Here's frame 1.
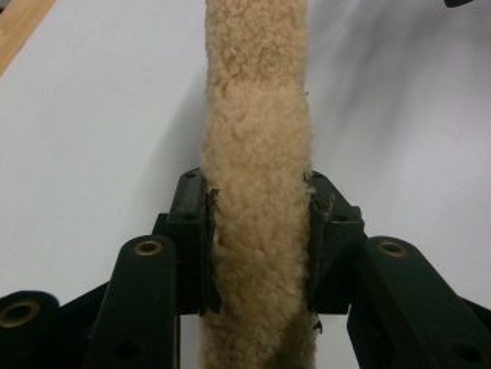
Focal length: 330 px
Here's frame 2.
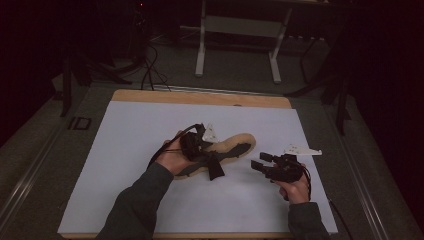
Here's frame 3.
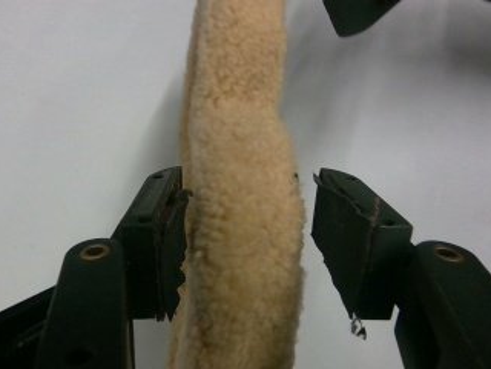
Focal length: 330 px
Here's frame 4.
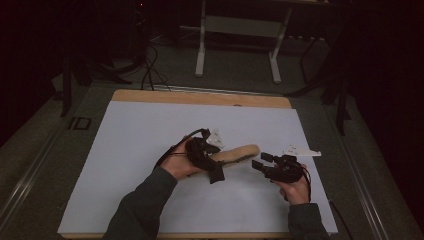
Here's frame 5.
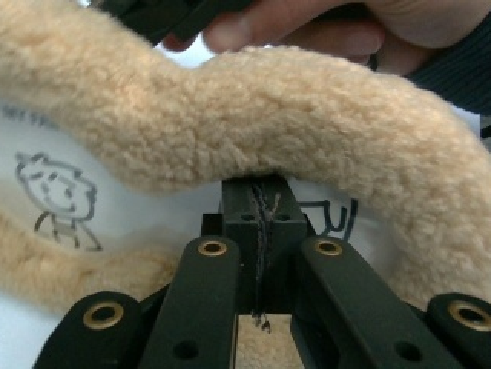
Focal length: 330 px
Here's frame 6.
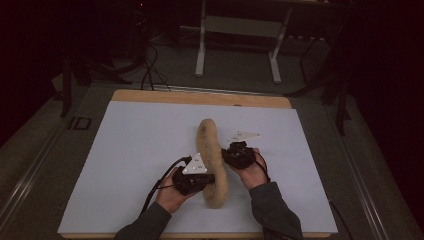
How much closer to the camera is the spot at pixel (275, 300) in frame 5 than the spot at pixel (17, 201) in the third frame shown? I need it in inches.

5.5

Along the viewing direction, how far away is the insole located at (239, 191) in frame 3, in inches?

3.5

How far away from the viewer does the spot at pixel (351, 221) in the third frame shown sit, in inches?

3.3

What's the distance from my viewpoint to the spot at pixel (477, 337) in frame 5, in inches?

2.2

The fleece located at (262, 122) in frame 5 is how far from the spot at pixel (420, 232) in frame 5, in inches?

2.0

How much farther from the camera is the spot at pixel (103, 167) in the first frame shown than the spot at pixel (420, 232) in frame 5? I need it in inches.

6.3

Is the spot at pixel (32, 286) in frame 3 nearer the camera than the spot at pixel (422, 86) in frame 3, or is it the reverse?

spot at pixel (32, 286) in frame 3

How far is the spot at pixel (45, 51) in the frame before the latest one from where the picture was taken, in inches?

3.4

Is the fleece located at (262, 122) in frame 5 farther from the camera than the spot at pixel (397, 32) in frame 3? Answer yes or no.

no

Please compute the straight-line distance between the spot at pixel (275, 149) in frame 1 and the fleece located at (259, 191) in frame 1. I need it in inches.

0.5

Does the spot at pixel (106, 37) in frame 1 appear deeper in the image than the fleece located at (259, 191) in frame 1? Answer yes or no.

yes

